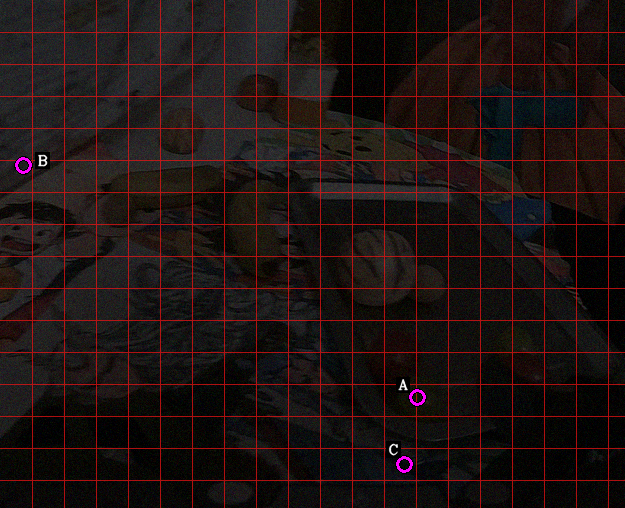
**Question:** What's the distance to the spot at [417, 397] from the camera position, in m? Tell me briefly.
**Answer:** Looks like 0.21 metres.

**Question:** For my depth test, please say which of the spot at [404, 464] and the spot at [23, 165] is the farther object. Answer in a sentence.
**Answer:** The spot at [23, 165] is the more distant one.

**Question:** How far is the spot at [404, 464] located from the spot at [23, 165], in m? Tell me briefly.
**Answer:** Best guess: 0.35 metres.

